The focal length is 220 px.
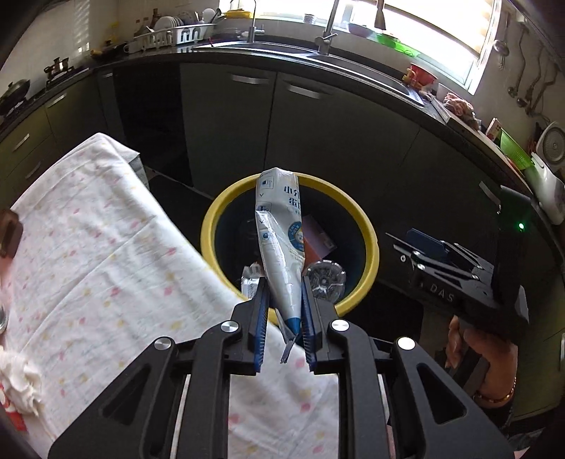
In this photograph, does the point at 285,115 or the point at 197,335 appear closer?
the point at 197,335

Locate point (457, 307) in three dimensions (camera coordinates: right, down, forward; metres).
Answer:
(0.127, 0.053, 0.110)

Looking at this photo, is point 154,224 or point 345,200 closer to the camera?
point 154,224

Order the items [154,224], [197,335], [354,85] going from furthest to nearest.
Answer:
[354,85], [154,224], [197,335]

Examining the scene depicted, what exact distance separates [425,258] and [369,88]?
45.5cm

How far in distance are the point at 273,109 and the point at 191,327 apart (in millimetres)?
607

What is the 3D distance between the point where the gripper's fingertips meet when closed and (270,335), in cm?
5.1

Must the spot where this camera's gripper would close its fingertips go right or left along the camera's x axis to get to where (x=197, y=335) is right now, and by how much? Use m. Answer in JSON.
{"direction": "left", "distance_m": 0.063}

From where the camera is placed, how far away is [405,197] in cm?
57.3

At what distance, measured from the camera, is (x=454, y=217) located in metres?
0.517

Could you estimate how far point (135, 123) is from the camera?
882mm

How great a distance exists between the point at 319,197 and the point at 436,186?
1.366ft

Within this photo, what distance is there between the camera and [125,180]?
0.711 ft

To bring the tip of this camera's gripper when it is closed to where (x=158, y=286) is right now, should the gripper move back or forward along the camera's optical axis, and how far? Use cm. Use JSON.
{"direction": "forward", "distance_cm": 3.0}

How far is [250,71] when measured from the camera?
0.494 metres

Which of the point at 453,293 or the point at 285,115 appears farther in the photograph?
the point at 285,115

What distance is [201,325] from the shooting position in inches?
5.87

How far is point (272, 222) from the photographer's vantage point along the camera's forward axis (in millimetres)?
126

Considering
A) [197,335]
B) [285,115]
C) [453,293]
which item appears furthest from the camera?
[285,115]

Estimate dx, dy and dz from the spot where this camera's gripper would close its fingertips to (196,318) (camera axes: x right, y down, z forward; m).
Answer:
(-0.065, 0.032, 0.021)

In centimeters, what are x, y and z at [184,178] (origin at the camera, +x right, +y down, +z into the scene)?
(-50.7, -29.0, 105.2)

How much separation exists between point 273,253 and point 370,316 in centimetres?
91.8

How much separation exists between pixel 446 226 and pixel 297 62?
0.659 metres

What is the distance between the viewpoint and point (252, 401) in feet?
0.398

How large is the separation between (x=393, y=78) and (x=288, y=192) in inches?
36.32

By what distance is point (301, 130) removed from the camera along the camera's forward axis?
58.3cm

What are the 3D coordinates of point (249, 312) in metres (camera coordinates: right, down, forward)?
(-0.013, 0.034, 0.087)
